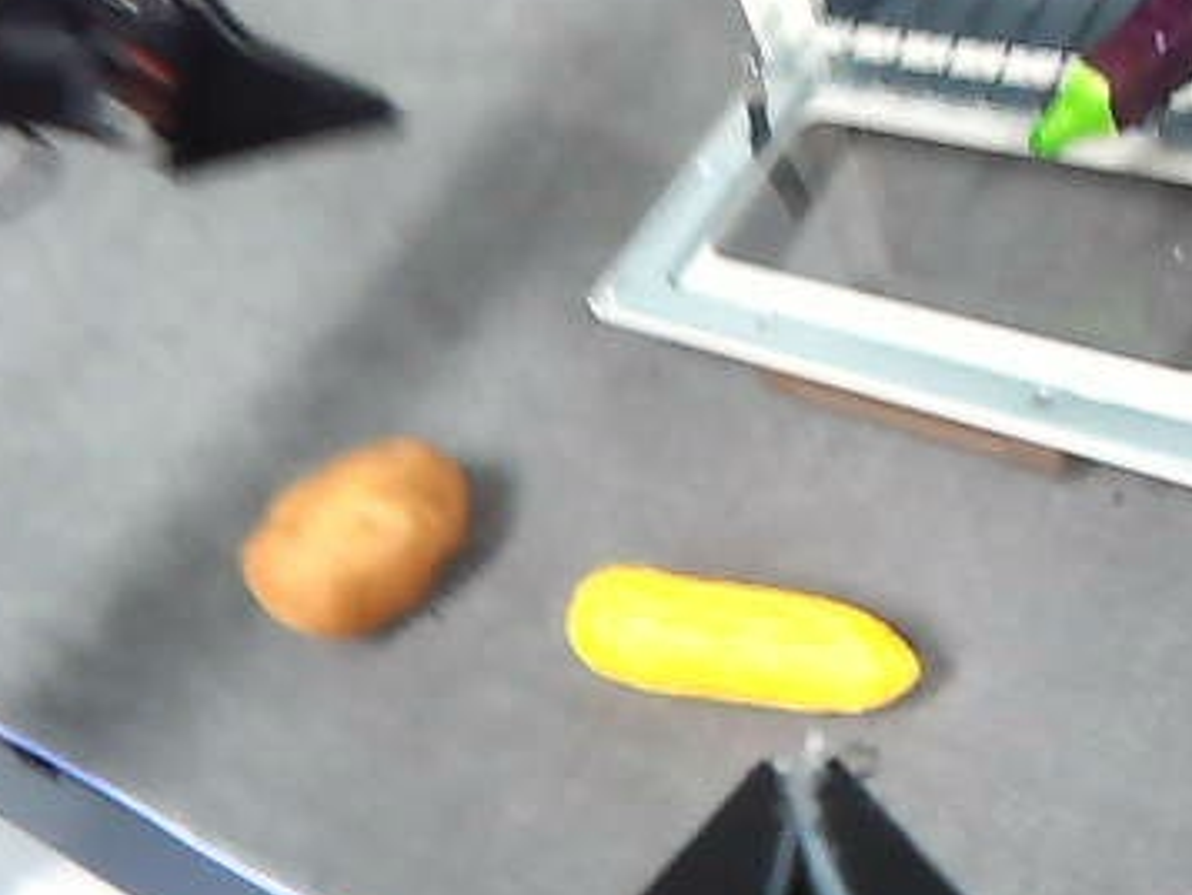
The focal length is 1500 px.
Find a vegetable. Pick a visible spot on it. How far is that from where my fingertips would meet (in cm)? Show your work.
Where the fingertips would meet: pixel (803, 797), depth ≈ 13.4 cm
Vegetable: pixel (656, 629), depth ≈ 53.6 cm
Ahead = object depth − fingertip depth = 53.6 − 13.4 = 40.2 cm
Right of the fingertips ≈ -5.3 cm
Down from the fingertips ≈ 1.8 cm
Straight-line distance = √(ahead² + right² + down²) = √(40.2² + (-5.3)² + 1.8²) = 40.6 cm
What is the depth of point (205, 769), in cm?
61.3
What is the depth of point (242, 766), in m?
0.61
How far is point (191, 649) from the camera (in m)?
0.65
